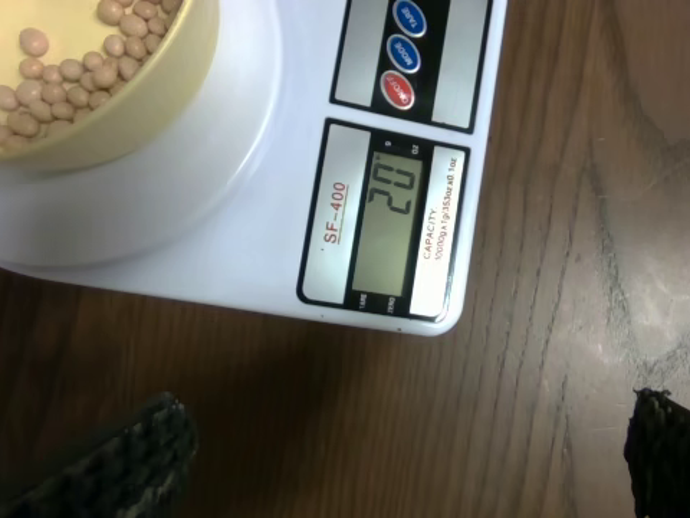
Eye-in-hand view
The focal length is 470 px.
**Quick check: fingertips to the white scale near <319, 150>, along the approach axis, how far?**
0.100m

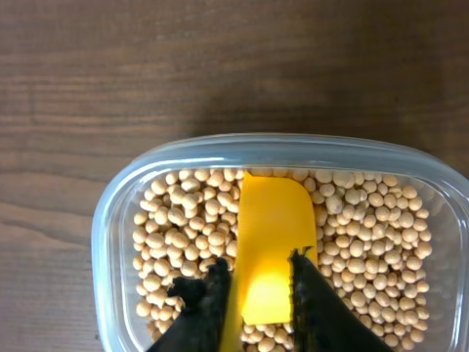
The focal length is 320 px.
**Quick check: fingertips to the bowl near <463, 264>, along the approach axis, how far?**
0.027m

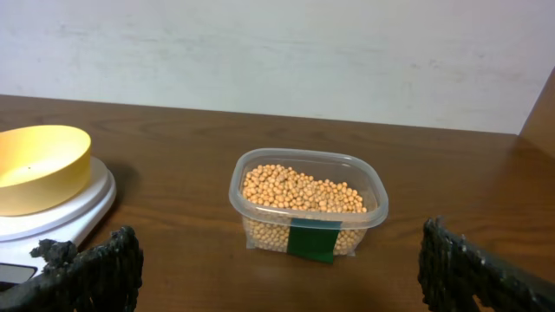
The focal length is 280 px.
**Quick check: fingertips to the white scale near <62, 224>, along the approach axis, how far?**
0.149m

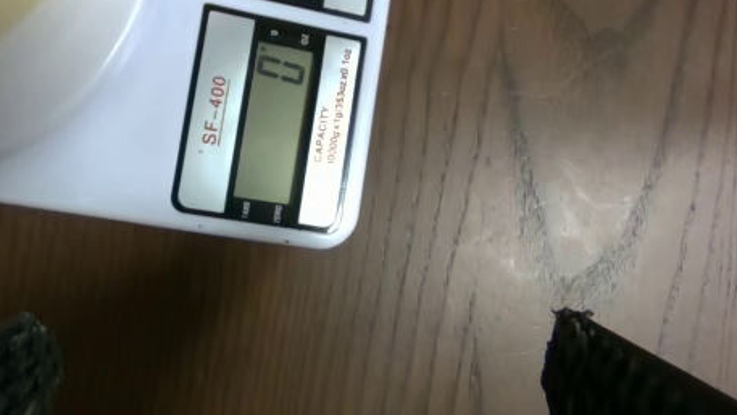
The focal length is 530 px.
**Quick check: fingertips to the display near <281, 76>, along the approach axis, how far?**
0.099m

